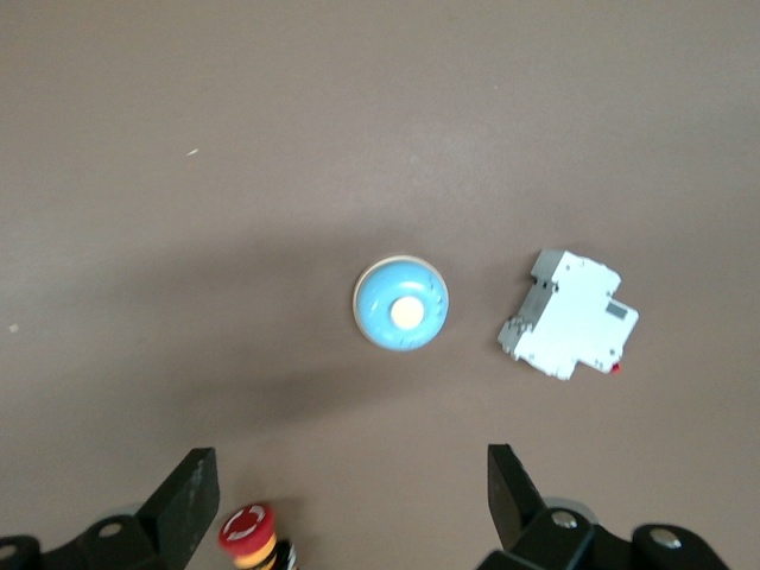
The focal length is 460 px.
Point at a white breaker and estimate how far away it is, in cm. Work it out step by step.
Position in the image: (568, 315)
Opposite edges: (546, 373), (601, 264)
Span in pixels = √((601 − 546)² + (373 − 264)²) = 122 px
Actual span ≈ 7.8 cm
Distance from the camera = focal length × actual span ÷ span in pixels = 460 × 7.8 ÷ 122 = 29.4 cm
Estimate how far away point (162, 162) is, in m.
0.294
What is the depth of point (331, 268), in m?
0.313
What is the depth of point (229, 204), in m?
0.301
